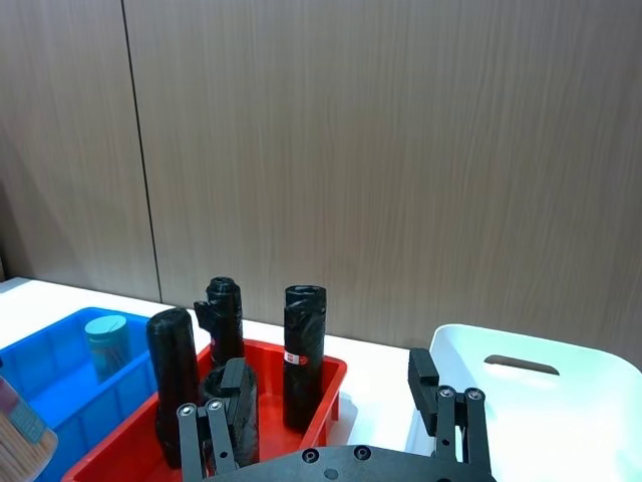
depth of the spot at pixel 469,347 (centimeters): 45.5
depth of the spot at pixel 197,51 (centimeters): 58.0
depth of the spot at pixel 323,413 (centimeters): 38.5
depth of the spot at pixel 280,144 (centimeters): 58.4
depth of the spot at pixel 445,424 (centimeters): 12.4
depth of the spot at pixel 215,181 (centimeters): 63.7
